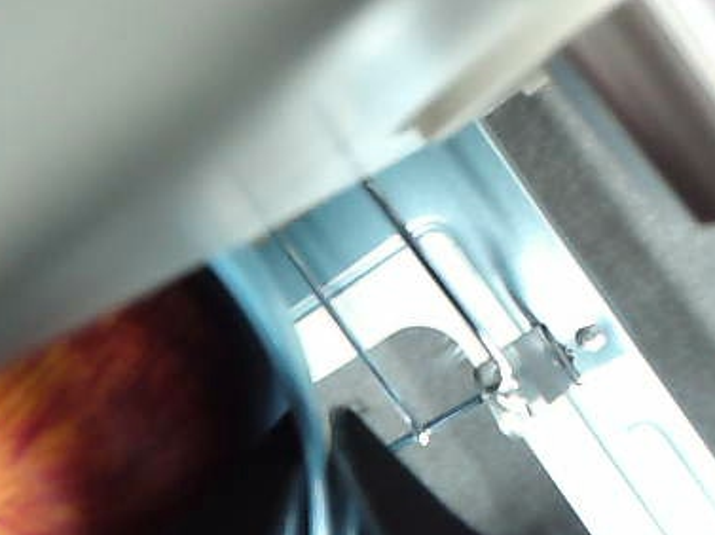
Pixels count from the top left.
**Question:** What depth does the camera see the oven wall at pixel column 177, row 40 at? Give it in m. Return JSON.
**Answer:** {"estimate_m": 0.085}

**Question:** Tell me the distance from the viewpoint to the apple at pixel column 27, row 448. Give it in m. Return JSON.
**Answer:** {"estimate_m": 0.106}

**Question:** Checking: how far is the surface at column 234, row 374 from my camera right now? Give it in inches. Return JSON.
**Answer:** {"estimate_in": 4.9}

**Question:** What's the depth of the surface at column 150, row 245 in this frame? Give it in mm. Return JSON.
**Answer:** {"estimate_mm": 103}

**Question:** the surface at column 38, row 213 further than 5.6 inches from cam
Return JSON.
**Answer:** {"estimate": false}

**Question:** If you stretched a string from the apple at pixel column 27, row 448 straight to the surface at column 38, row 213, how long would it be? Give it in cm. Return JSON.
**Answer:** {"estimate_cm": 3.1}

